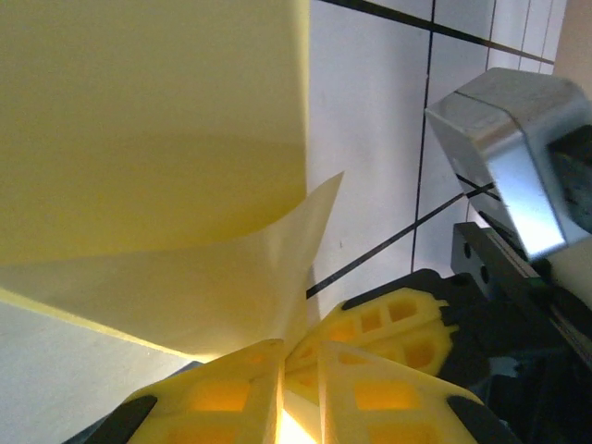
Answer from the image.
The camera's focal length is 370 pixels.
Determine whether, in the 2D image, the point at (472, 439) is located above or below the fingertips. below
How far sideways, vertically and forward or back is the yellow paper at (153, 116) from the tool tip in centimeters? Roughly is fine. left by 3 / up by 6 / forward by 1
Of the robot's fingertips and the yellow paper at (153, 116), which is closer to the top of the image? the yellow paper at (153, 116)
